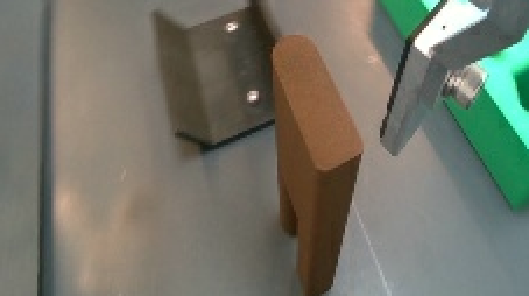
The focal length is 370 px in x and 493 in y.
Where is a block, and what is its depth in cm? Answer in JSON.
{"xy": [320, 145], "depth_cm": 16.1}
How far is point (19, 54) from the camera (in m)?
0.361
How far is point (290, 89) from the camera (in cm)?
17.5
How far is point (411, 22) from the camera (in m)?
0.375
